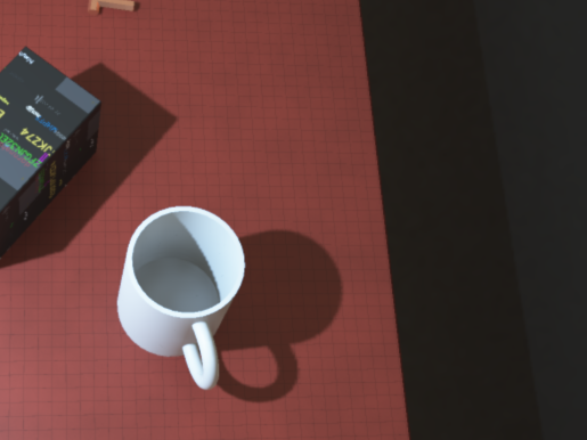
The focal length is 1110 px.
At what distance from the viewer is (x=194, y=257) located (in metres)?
0.78

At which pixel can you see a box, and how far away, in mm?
[5, 157], 709 mm

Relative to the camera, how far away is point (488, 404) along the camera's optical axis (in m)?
1.11

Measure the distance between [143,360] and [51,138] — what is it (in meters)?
0.17

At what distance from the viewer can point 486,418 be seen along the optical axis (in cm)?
111.5

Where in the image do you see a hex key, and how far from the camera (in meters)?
(107, 3), 0.853 meters

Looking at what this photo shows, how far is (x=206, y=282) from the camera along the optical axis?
78.7cm

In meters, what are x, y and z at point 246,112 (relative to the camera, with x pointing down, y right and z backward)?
(-0.082, -0.036, -0.850)

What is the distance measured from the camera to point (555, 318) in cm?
97.0

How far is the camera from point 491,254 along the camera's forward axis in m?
1.10

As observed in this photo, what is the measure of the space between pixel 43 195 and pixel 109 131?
0.09 meters

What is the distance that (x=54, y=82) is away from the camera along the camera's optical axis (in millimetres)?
737

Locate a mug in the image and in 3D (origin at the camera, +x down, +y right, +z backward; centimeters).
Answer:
(180,279), at (4.2, -8.0, -78.4)

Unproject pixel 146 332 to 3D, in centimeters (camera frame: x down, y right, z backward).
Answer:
(7.4, -9.7, -72.9)

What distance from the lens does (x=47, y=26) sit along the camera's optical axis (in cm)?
84.2
